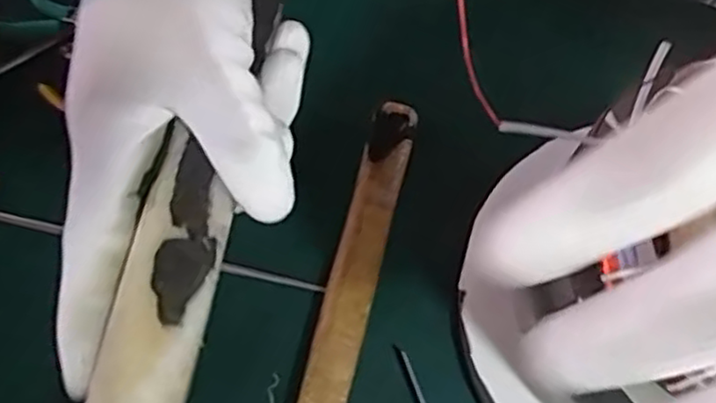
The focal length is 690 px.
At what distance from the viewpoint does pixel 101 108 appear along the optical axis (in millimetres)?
232

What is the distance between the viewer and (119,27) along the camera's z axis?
0.227 metres

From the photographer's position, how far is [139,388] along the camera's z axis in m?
0.222

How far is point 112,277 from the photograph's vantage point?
0.239 meters

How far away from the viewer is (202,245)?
0.767ft

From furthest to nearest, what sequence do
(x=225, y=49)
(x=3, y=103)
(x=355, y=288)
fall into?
1. (x=3, y=103)
2. (x=355, y=288)
3. (x=225, y=49)

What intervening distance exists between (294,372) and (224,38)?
0.214 meters

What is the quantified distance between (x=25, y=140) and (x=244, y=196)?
0.246 meters

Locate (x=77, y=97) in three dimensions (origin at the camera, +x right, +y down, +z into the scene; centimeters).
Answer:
(-9.2, -3.5, 23.4)

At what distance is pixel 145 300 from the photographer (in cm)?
22.6

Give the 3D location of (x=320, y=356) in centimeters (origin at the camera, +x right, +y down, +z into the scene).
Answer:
(-1.8, 7.5, 35.7)

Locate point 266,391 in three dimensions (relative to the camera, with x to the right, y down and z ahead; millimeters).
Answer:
(-46, 97, 377)

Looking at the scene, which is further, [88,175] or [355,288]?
[355,288]

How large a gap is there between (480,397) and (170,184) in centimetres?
21.1

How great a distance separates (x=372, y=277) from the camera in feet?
1.207

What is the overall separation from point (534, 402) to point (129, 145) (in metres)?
0.226

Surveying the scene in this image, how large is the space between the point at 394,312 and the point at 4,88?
0.270 metres

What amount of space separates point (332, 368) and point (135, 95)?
7.14 inches

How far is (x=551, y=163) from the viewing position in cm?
39.2

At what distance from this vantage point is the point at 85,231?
237mm

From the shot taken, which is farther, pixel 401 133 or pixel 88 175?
pixel 401 133

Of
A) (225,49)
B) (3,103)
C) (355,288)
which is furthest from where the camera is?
(3,103)
